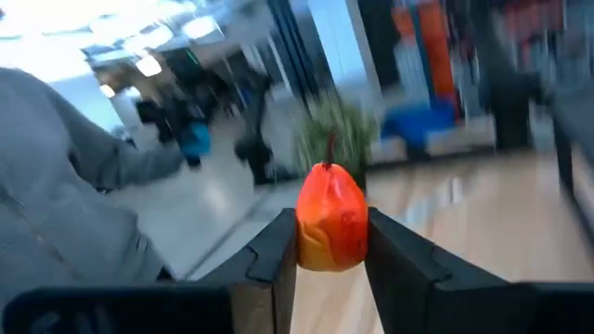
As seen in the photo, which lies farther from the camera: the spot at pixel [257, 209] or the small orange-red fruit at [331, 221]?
The spot at pixel [257, 209].
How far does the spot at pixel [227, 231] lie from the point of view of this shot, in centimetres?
~261.9cm.
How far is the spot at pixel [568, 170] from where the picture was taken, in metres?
~0.426m.
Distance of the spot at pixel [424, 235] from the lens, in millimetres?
~456mm.
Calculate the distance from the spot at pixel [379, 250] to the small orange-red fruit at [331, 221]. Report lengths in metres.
~0.017m.
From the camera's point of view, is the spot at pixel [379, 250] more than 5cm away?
Yes.
